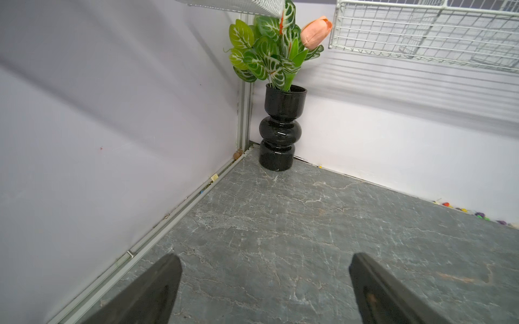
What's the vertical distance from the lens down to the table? The camera is at 25.7 cm.
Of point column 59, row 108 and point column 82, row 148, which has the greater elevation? Point column 59, row 108 is higher.
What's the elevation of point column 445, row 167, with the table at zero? It's 6.8 cm up.
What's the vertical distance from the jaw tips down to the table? The drop is 16.4 cm.
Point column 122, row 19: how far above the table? Its height is 26.0 cm.
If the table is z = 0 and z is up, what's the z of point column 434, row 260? Its height is 0.0 cm.
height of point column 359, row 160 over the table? It's 3.0 cm up.
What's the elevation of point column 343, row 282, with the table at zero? Its height is 0.0 cm.
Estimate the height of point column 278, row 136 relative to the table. Its height is 8.8 cm.
